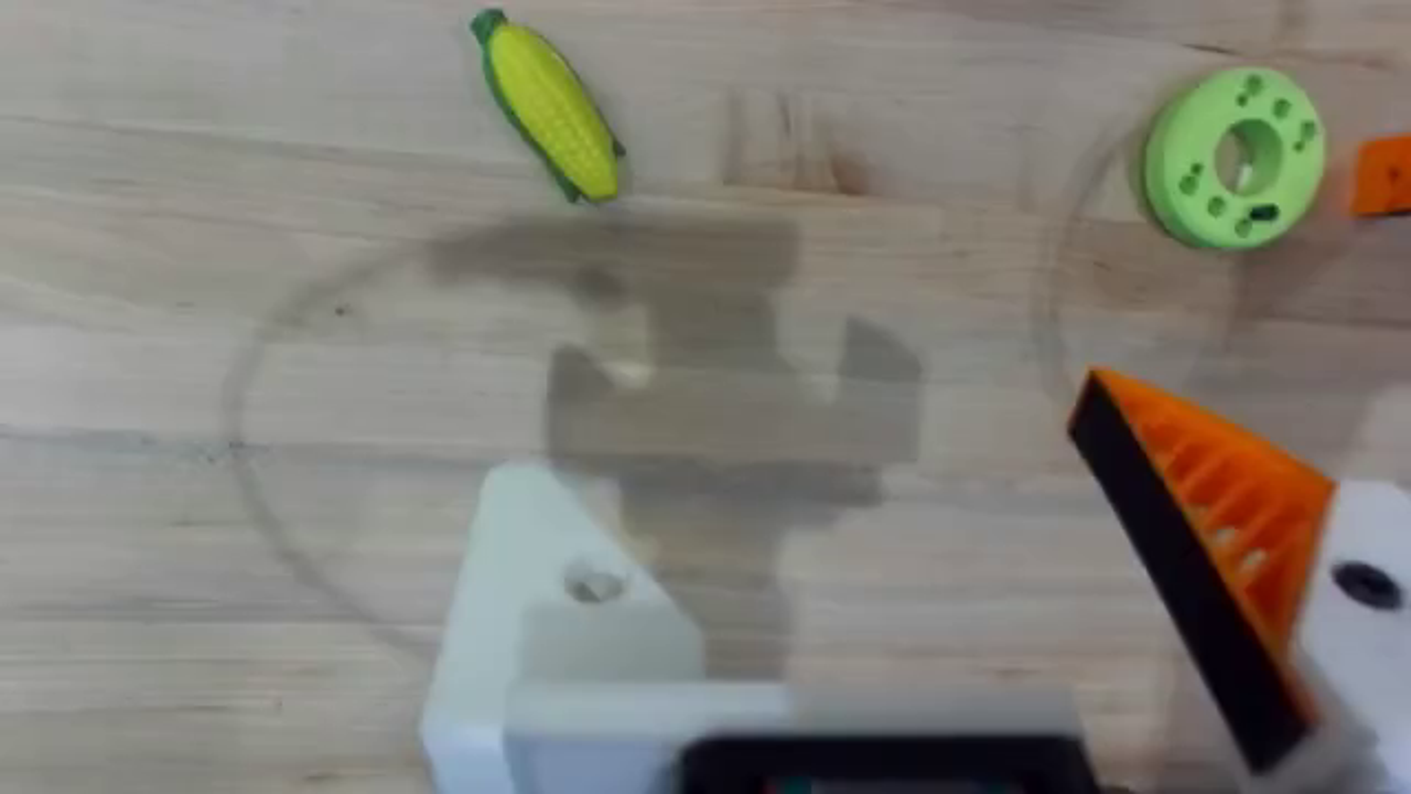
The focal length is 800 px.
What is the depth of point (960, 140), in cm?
42.6
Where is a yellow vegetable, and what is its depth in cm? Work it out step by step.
Position in the image: (547, 104)
Endpoints: (516, 128), (581, 79)
Size in the image = √((581 − 516)² + (128 − 79)²) = 81 px
True size ≈ 3.8 cm
Distance = focal length × true size ÷ size in the image = 800 × 3.8 ÷ 81 = 37.5 cm
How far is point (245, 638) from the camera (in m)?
0.38
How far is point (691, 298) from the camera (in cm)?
40.9
